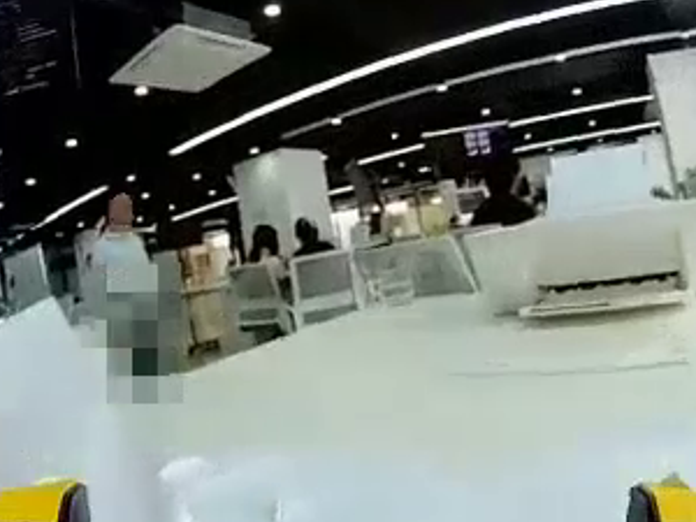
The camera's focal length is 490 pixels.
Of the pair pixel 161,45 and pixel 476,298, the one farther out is pixel 161,45.
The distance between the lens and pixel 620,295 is 65 cm.
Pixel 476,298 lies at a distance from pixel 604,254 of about 38 cm.
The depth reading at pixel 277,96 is 486 cm.
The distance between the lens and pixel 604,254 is 69 cm.
